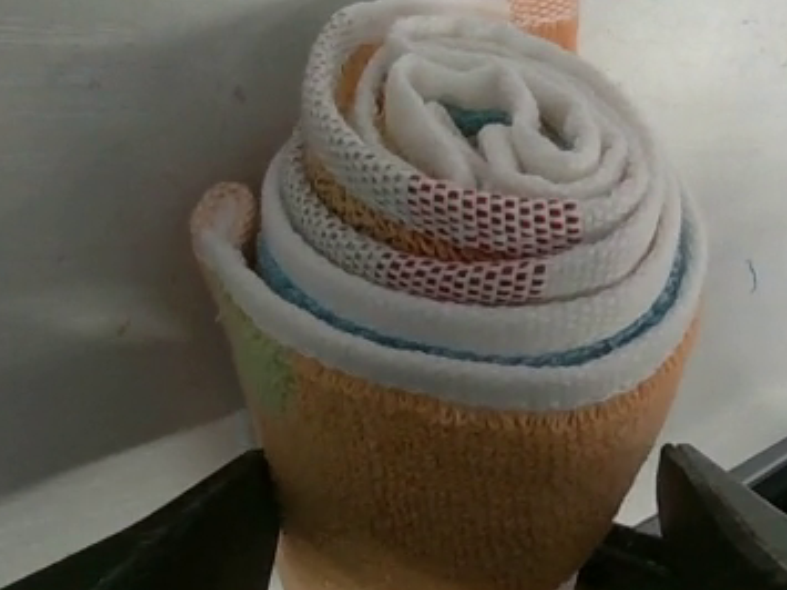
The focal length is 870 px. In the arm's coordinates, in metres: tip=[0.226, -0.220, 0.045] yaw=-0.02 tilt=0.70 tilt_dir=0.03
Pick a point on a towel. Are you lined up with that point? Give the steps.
Towel: pixel (457, 276)
Where the gripper would land if lowered vertically: (350, 329)
Error right in the picture ≈ -0.007 m (measured parallel to the ground, though from here the point appears right of the landing spot)
Error up in the picture ≈ 0.054 m
Picture right, in the arm's axes = (cos(yaw), sin(yaw)) = (cos(-0.02), sin(-0.02)) = (1.000, -0.020)
Picture up, in the arm's axes = (-sin(yaw), cos(yaw)) = (0.020, 1.000)
Move = error right × picture right + error up × picture up = -0.007 × (1.000, -0.020) + 0.054 × (0.020, 1.000) = (-0.006, 0.054) m
Goal = tip + move = (0.226, -0.220) + (-0.006, 0.054) = (0.220, -0.166) m
Length of the move = √((-0.006)² + 0.054²) = 0.054 m
Lined up (within 0.02 m)? 0.054 ≥ 0.02, so no
